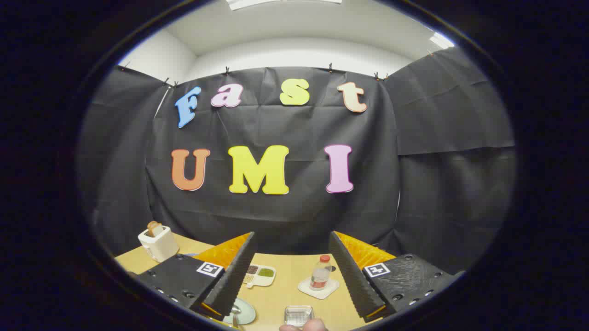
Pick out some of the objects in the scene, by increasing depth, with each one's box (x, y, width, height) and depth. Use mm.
1. orange letter: [171, 149, 39, 42]; 706 mm
2. blue letter: [175, 86, 26, 42]; 721 mm
3. pink letter: [211, 84, 32, 24]; 762 mm
4. yellow letter: [228, 145, 61, 49]; 770 mm
5. pink letter: [324, 145, 29, 49]; 795 mm
6. yellow letter: [280, 79, 30, 26]; 813 mm
7. orange letter: [337, 82, 30, 31]; 847 mm

